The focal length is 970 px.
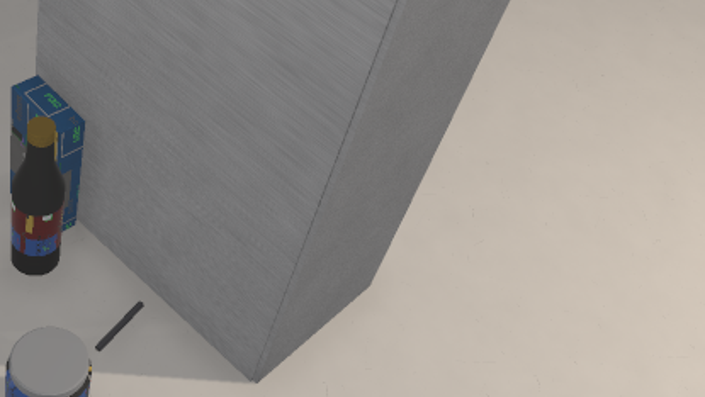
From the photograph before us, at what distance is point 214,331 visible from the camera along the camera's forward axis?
1.13m

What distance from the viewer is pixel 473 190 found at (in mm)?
1452

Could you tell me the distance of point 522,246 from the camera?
4.605 ft

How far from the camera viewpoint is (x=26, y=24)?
56.31 inches

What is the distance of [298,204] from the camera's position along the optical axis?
922 mm

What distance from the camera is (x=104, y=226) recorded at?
118.1 centimetres

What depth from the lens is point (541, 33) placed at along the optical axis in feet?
5.79

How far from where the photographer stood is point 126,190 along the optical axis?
1.11 metres

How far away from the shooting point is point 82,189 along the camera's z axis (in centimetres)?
117.1
